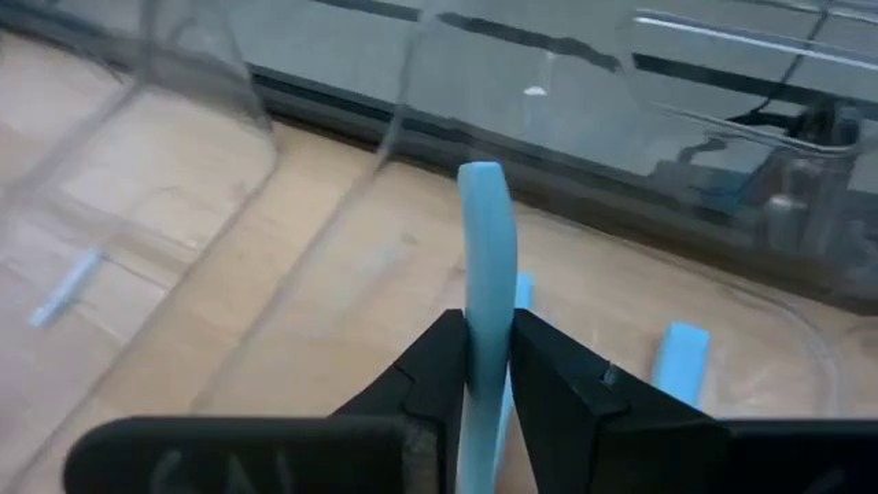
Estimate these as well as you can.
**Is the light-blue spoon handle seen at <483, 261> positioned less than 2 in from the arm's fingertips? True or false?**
True

